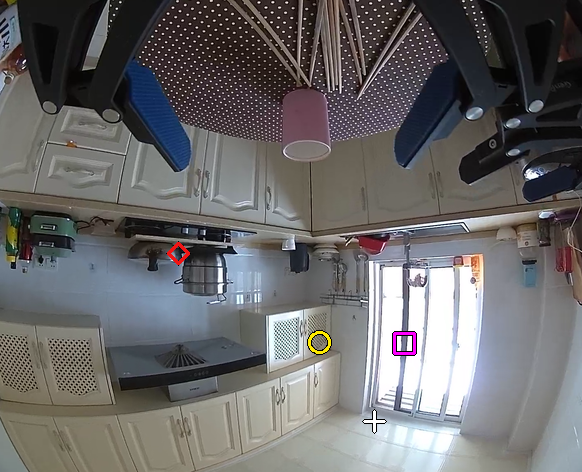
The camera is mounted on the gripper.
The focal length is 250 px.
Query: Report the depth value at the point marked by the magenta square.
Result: 1.81m
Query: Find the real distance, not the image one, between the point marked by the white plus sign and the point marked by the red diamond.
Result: 2.11m
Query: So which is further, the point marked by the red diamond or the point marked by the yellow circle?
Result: the point marked by the yellow circle
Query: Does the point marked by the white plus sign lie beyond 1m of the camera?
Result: yes
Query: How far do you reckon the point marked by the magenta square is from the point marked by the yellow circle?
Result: 0.76m
